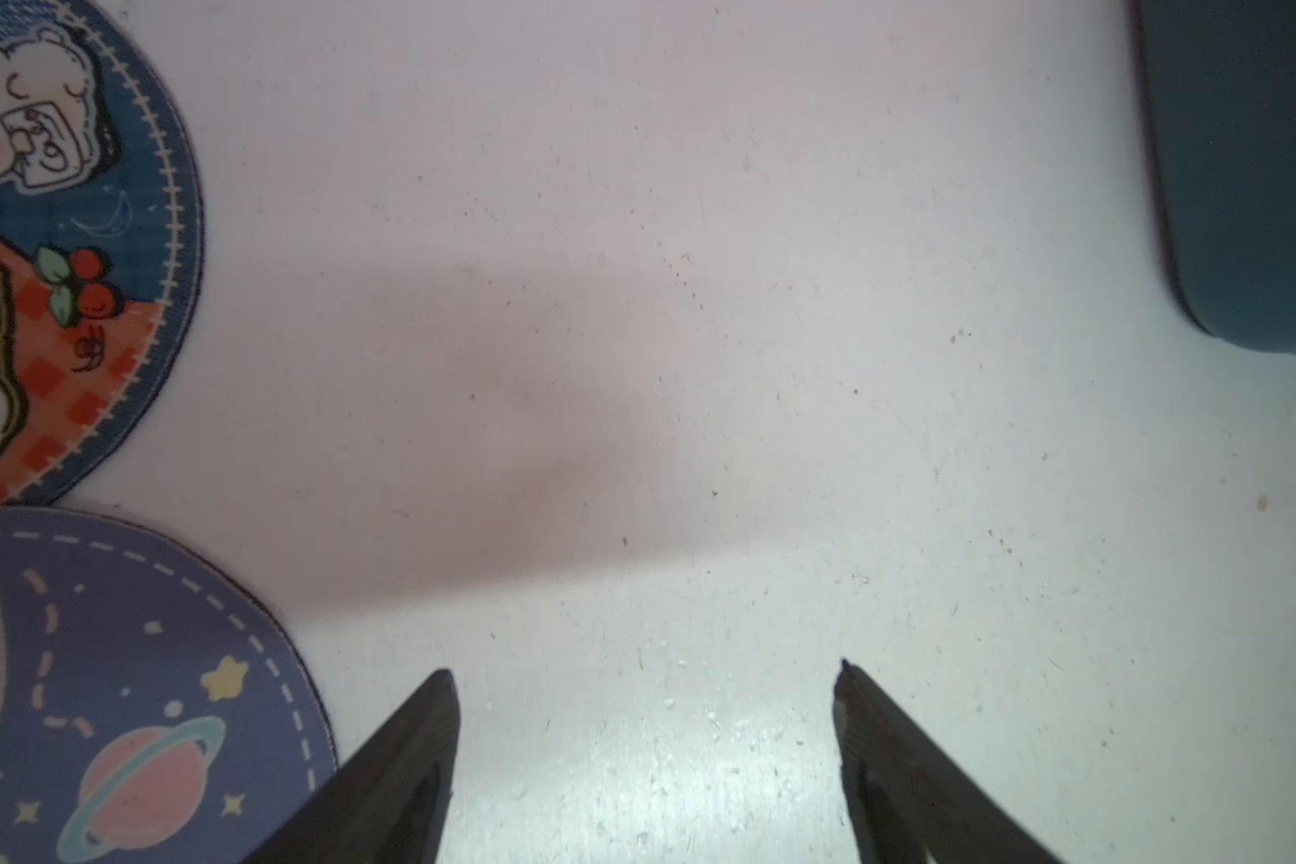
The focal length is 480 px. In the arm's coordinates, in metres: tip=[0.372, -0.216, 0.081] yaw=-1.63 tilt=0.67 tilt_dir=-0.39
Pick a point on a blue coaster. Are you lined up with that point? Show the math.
Blue coaster: pixel (142, 736)
Spot straight below the gripper: (588, 620)
Gap right in the picture ≈ -0.122 m
Gap up in the picture ≈ -0.023 m
Picture right, in the arm's axes = (cos(yaw), sin(yaw)) = (cos(-1.63), sin(-1.63)) = (-0.059, -0.998)
Picture up, in the arm's axes = (-sin(yaw), cos(yaw)) = (0.998, -0.059)
Move = gap right × picture right + gap up × picture up = -0.122 × (-0.059, -0.998) + (-0.023) × (0.998, -0.059) = (-0.016, 0.123) m
New position = tip + move = (0.372, -0.216) + (-0.016, 0.123) = (0.356, -0.093) m
Distance to move = √((-0.016)² + 0.123²) = 0.124 m
Lined up (within 0.02 m)? 0.124 ≥ 0.02, so no
